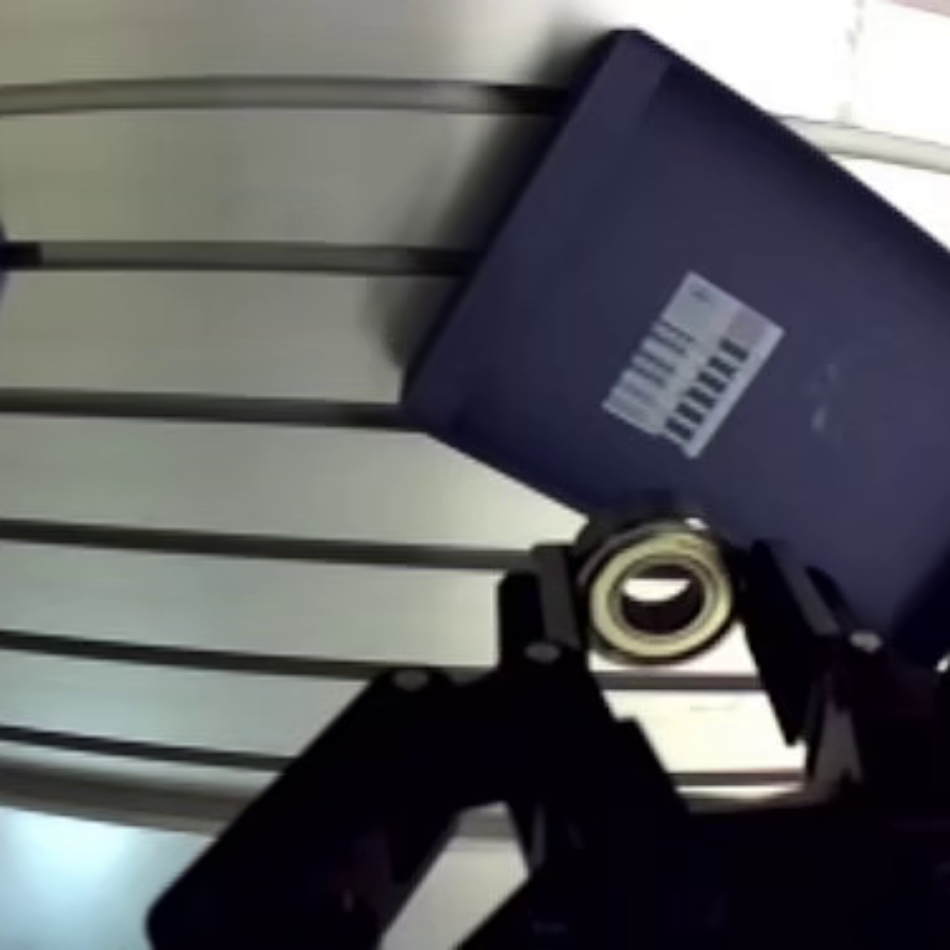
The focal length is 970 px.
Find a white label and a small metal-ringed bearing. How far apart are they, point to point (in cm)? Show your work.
White label: pixel (708, 344), depth ≈ 28.8 cm
Small metal-ringed bearing: pixel (660, 547), depth ≈ 17.3 cm
Offset across the image ≈ 6.4 cm
Depth offset = 28.8 − 17.3 = 11.5 cm
Distance = √(offset across the image² + depth offset²) = √(6.4² + 11.5²) = 13.2 cm
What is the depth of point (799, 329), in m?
0.286
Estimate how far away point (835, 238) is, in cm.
27.4
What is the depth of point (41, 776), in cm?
37.2
